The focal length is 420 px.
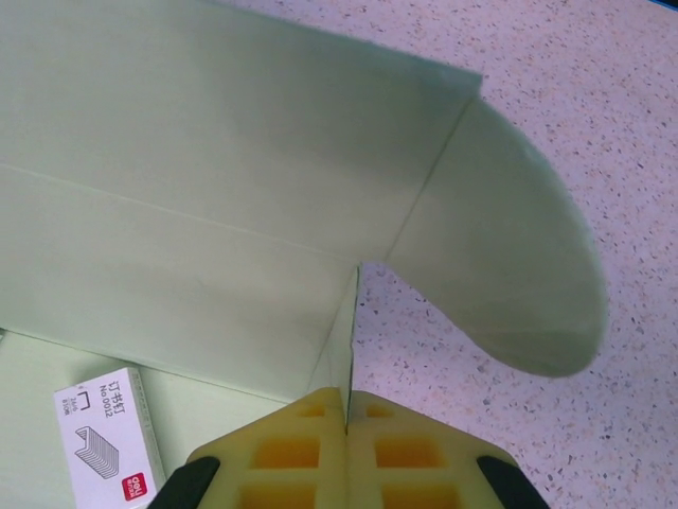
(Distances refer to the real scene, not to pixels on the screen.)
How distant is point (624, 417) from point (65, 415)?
0.286 meters

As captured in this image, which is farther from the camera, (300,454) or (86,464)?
(86,464)

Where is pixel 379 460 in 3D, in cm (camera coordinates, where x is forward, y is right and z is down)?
(6.9, 0.7, 3.4)

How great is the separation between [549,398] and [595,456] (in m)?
0.039

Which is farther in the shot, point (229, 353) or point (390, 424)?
point (229, 353)

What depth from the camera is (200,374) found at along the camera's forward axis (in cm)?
19.2

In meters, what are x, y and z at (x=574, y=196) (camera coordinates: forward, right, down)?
(0.271, 0.154, -0.041)

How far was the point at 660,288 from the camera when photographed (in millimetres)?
263

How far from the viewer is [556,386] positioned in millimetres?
233

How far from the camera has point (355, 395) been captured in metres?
0.087

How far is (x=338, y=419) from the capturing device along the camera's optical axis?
76mm

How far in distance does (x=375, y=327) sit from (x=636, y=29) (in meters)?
0.324

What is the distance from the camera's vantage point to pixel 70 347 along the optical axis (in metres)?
0.196

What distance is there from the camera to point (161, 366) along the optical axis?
0.191 m

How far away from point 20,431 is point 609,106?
0.404 meters

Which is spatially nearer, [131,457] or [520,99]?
[131,457]

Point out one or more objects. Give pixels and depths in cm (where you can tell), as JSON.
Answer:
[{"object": "small white staple packet", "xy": [106, 429], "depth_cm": 17.2}, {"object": "paper box", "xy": [212, 202]}]

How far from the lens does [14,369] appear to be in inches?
7.49
